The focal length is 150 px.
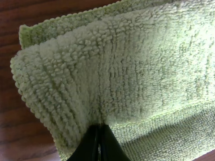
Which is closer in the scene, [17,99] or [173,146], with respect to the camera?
[17,99]

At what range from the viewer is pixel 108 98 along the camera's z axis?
82mm

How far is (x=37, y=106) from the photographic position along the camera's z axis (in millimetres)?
70

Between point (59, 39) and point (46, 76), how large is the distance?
1.9cm

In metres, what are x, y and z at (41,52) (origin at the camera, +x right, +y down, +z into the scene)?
(-0.032, -0.014, 0.068)

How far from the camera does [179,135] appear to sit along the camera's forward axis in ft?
0.348

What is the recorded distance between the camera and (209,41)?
0.302 ft

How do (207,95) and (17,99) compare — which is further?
(207,95)

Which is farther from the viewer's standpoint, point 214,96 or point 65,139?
point 214,96

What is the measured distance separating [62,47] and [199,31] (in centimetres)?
7.8

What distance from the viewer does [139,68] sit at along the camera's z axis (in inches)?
3.25

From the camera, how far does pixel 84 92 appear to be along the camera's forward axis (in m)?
0.078

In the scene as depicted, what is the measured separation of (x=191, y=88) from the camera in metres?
0.098

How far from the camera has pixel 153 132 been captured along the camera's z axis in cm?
10.4

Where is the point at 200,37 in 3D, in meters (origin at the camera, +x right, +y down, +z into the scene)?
(0.055, -0.025, 0.089)

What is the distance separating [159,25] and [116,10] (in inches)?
1.02

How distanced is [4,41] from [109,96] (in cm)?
6.3
